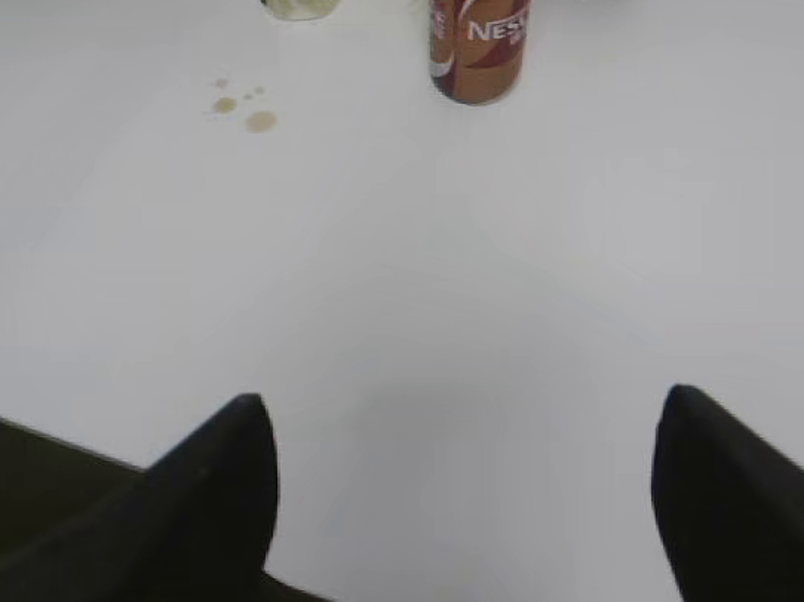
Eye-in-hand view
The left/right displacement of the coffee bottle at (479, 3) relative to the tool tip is 1.1 centimeters right.
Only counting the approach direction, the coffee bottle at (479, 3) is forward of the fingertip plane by 30.5 centimeters.
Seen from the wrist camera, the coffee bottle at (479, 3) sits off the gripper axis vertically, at 5.5 centimeters up.
